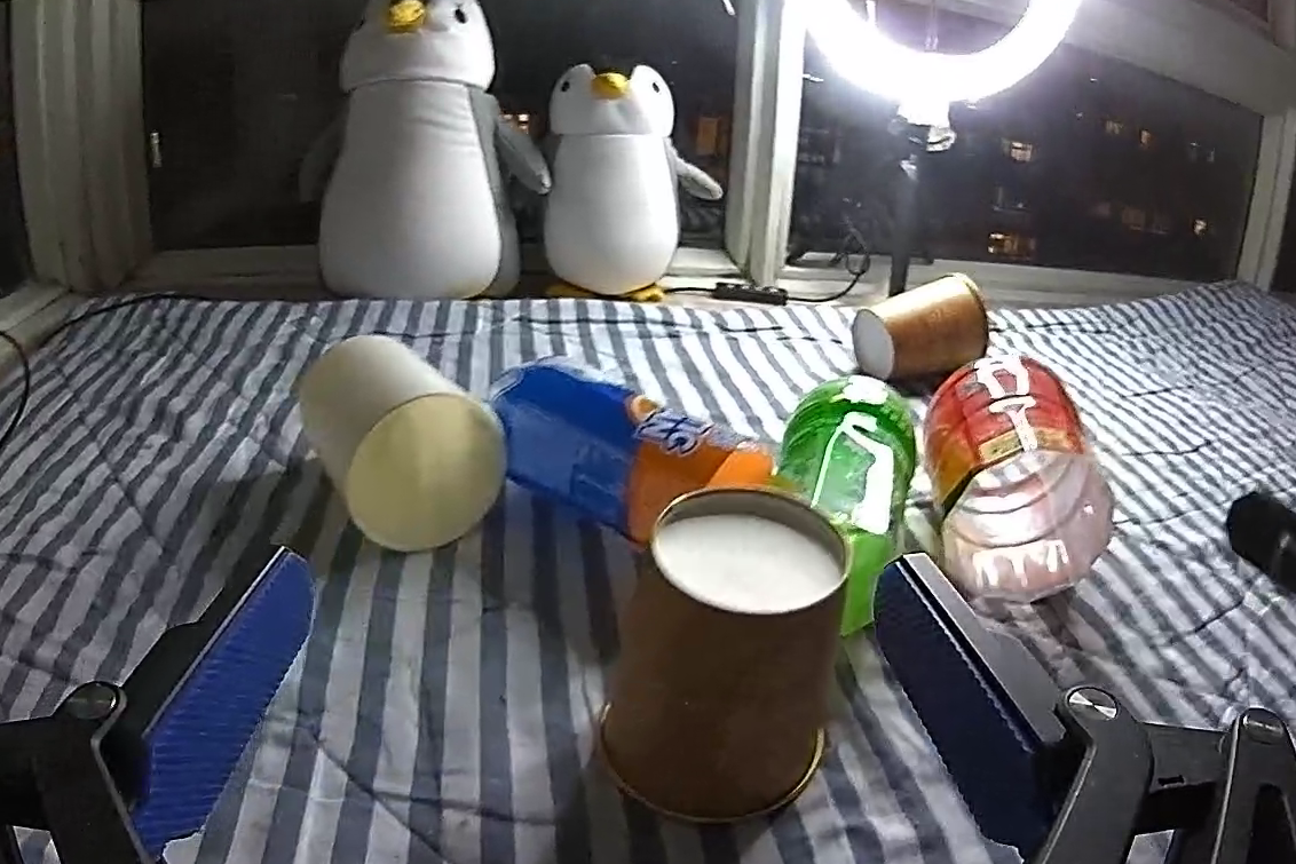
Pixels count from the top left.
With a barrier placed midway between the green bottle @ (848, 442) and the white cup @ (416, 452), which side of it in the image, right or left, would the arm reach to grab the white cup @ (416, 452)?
left
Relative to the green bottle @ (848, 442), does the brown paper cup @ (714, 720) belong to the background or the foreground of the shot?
the foreground
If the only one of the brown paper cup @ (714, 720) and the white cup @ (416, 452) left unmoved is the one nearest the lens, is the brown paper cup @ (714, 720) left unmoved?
yes
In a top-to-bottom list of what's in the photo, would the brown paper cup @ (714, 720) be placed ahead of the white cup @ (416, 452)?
no
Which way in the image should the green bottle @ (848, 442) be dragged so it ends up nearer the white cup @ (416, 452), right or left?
left
